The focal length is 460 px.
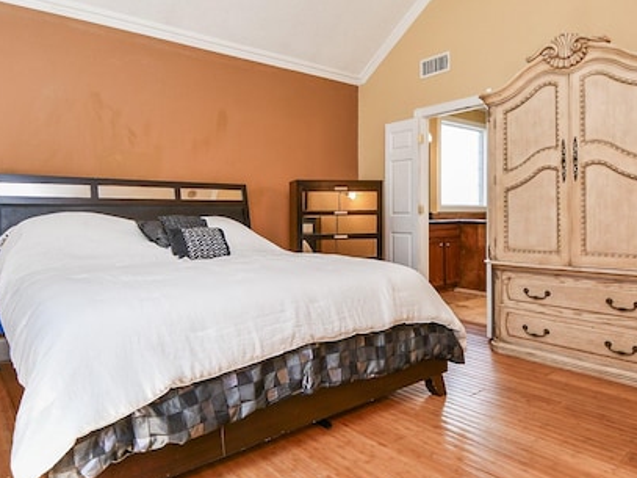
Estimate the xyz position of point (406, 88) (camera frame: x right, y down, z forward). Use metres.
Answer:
(0.93, -1.63, 4.93)

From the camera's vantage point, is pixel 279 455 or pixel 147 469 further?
pixel 279 455

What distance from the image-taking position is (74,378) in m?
1.39

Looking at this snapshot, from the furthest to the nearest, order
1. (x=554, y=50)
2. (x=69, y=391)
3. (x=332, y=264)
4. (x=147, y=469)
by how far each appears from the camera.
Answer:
(x=554, y=50) > (x=332, y=264) > (x=147, y=469) > (x=69, y=391)

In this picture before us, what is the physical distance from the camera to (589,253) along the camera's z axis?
10.3 ft

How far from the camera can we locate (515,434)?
7.50ft

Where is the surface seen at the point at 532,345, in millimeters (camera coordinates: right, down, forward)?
(1506, 740, 3426)

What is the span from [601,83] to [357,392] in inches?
97.6

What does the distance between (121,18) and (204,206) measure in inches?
67.4

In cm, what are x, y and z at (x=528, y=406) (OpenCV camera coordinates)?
(112, 89, 262)

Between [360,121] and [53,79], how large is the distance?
334cm

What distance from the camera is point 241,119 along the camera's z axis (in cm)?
447

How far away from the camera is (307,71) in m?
4.96

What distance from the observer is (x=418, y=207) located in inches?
186

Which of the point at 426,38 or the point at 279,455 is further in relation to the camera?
the point at 426,38

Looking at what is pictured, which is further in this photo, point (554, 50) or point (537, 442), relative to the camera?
point (554, 50)

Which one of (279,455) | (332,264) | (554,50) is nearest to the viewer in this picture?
(279,455)

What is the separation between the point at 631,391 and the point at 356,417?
66.7 inches

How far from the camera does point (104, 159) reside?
363 centimetres

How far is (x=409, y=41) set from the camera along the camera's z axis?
16.0 ft

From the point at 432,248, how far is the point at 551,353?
2.60 m

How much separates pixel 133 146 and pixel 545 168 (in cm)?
321

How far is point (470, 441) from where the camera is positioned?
221 cm
